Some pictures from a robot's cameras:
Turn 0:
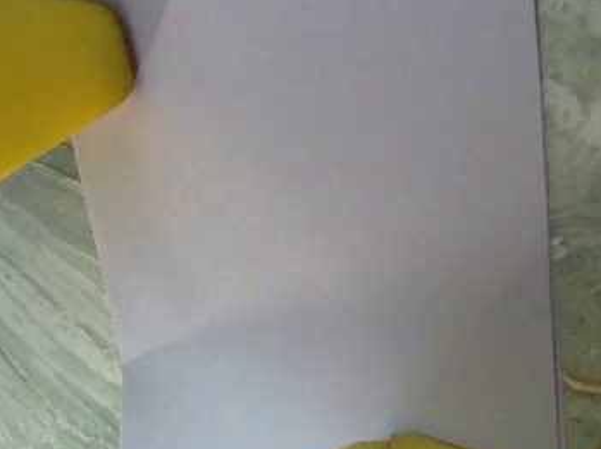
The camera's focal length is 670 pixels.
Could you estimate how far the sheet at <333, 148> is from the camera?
86 millimeters
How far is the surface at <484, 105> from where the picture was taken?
68 millimeters
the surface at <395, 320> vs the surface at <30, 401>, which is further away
the surface at <30, 401>
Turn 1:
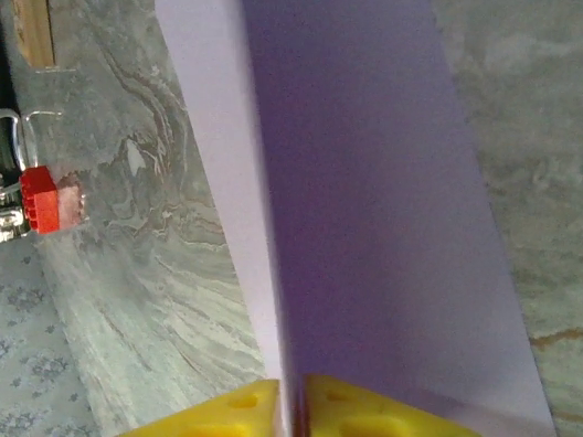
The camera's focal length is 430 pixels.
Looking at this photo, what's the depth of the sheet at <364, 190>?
97 millimeters
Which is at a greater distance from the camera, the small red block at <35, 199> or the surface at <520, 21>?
the small red block at <35, 199>
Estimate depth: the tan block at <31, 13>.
260 millimeters
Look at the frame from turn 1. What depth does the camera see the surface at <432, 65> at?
82 millimeters
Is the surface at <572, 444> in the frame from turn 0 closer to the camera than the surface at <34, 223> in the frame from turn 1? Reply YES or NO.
YES
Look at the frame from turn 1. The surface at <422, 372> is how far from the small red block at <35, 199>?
396 millimeters
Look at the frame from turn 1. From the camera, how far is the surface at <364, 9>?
89 millimeters
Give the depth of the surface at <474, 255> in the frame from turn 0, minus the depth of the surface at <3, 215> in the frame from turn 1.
-427 millimeters
